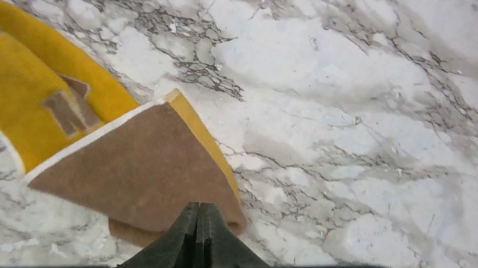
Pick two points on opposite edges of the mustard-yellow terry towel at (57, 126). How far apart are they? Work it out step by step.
True size ≈ 11.7 cm
Endpoints: (28, 182), (92, 60)
Apparent size = sqrt((92 - 28)^2 + (182 - 60)^2) = 138 px
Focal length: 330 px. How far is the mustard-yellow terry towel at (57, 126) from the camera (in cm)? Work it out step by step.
Distance = focal length * true size / apparent size = 330 * 11.7 / 138 = 28.0 cm
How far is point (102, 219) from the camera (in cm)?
28.6
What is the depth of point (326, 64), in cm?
29.3
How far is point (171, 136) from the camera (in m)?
0.269
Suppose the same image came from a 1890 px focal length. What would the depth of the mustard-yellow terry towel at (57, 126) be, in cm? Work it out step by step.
Distance = focal length * true size / apparent size = 1890 * 11.7 / 138 = 160.2 cm
